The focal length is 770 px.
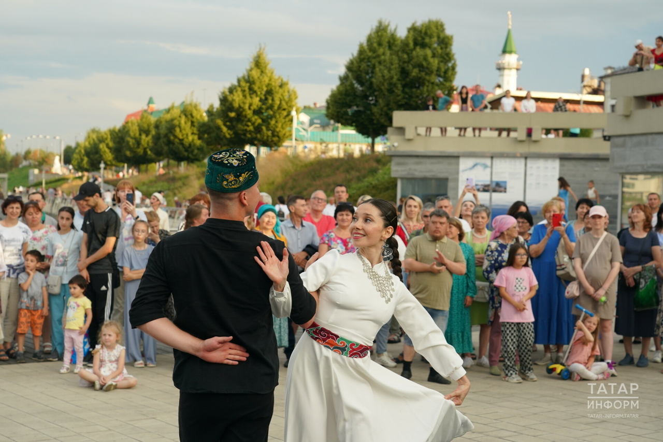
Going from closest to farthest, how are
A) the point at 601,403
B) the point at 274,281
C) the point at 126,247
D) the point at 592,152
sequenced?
the point at 274,281 < the point at 601,403 < the point at 126,247 < the point at 592,152

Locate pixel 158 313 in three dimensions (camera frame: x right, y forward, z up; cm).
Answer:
(-69, 308, -37)

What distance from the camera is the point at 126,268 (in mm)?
9203

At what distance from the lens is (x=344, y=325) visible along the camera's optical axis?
4.03 metres

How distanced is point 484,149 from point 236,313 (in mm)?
27399

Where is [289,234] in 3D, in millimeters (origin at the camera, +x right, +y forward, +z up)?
(-521, 9633, -168)

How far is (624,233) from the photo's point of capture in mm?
10195

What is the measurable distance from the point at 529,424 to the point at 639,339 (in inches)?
221

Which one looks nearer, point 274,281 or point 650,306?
point 274,281

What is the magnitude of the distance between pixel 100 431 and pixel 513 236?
17.2 ft

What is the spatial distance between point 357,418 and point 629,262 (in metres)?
7.13

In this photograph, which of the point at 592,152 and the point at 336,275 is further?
the point at 592,152

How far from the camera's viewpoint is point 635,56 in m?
19.0

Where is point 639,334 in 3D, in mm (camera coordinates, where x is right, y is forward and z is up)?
(3923, 9805, -1449)

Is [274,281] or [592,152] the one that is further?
[592,152]

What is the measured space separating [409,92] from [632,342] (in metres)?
35.4

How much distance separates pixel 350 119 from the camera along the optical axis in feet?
154

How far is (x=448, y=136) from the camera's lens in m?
30.3

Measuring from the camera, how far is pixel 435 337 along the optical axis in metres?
4.30

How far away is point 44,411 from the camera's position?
6.93 meters

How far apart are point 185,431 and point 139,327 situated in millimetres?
461

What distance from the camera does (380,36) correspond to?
156 ft

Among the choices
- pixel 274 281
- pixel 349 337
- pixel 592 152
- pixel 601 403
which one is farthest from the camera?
pixel 592 152
